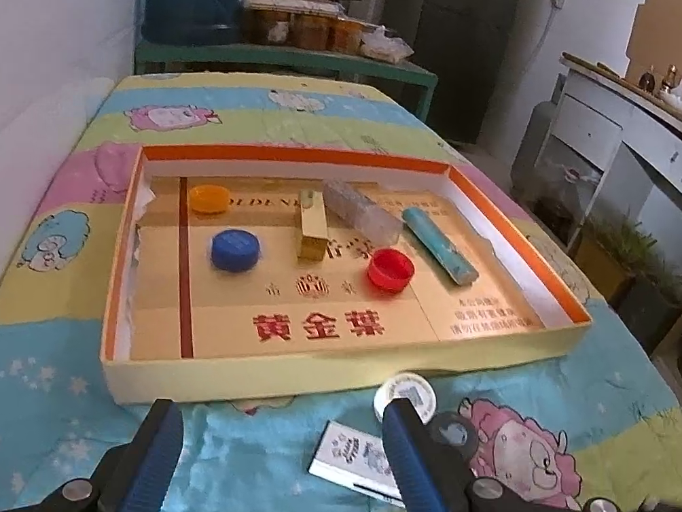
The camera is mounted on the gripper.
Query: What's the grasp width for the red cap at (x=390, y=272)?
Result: ~1.2 inches.
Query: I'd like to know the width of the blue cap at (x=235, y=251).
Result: ~1.2 inches.
